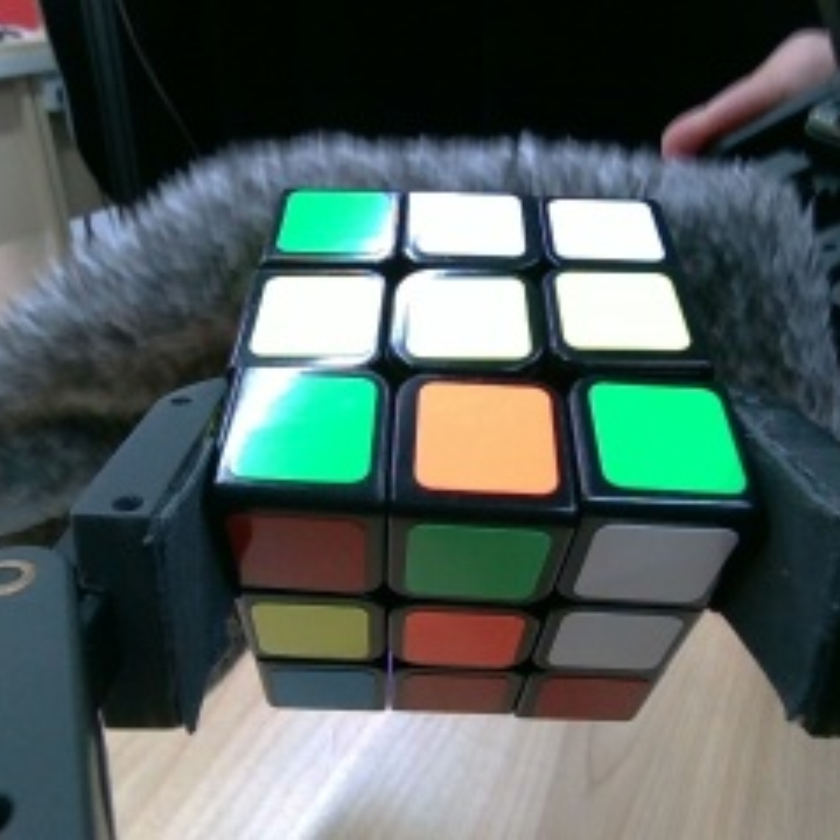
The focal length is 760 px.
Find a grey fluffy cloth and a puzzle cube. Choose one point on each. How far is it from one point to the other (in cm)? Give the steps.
Grey fluffy cloth: at (120, 330), depth ≈ 15.0 cm
Puzzle cube: at (484, 495), depth ≈ 7.9 cm
Gap across the image ≈ 6.7 cm
Depth gap = 15.0 - 7.9 = 7.1 cm
Distance = √(gap across the image² + depth gap²) = √(6.7² + 7.1²) = 9.8 cm
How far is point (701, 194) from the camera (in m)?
0.136
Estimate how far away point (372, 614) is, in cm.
9.2
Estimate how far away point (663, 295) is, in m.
0.095
